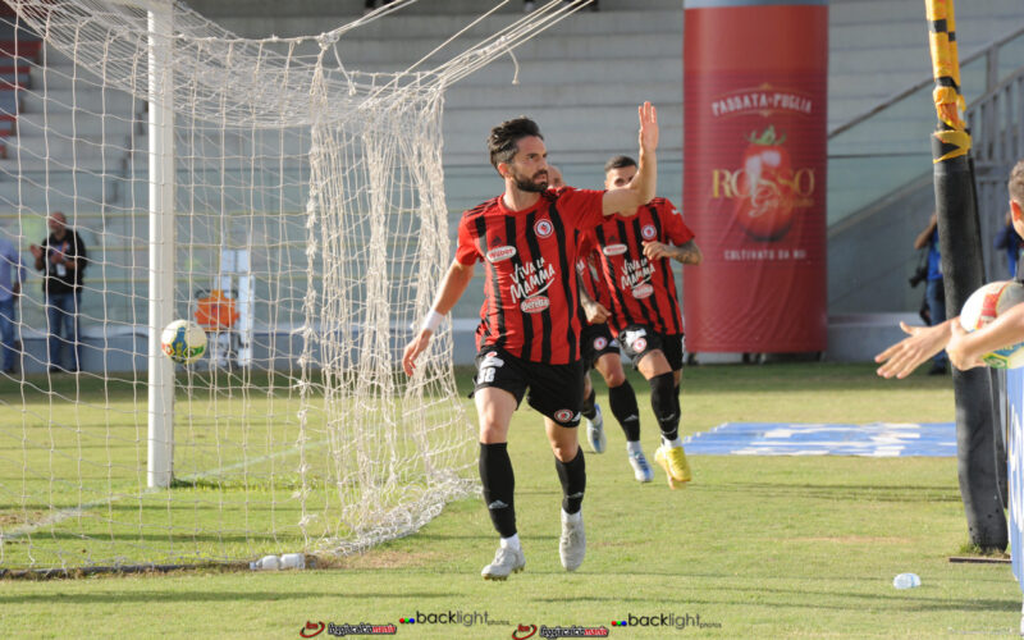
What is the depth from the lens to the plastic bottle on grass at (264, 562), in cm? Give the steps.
Edges: (249, 563), (280, 563)
Physical size across the view: about 14.9 cm
Apparent size = 280 - 249 = 31 px
Focal length: about 2650 px
Depth = focal length * physical size / apparent size = 2650 * 14.9 / 31 = 1273.7 cm
